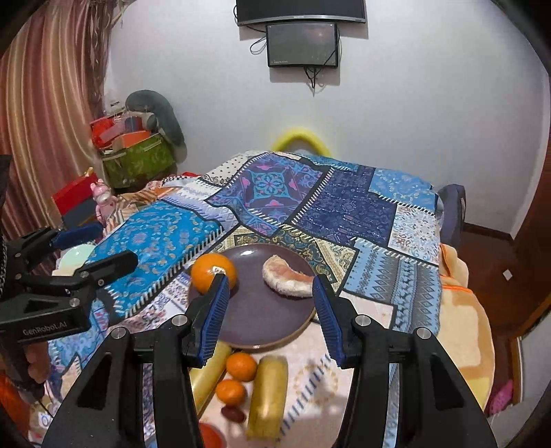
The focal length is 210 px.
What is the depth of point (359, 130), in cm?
110.2
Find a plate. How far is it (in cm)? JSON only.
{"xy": [255, 310], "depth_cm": 28.8}
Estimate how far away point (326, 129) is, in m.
1.17
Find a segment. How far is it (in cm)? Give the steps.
Pixel: (287, 279)
Endpoints: (279, 294), (294, 269)
Size in the image = √((294 - 279)² + (294 - 269)²) = 29 px
Real size ≈ 4.4 cm
Depth = focal length × real size / size in the image = 210 × 4.4 / 29 = 31.9 cm
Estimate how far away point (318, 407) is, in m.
0.17
